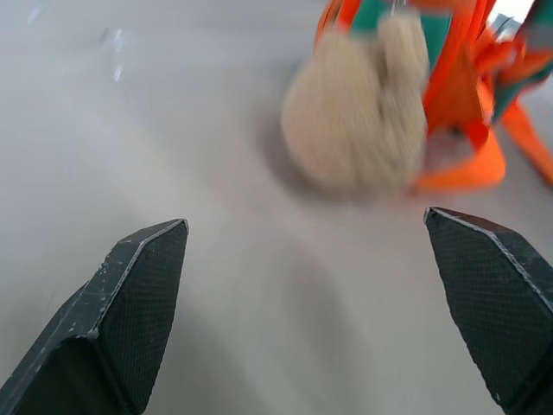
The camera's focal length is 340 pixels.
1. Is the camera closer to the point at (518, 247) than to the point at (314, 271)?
Yes.
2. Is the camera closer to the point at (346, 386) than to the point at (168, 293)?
No.
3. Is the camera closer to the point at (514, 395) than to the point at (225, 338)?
Yes.
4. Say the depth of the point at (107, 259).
Around 6.9cm.
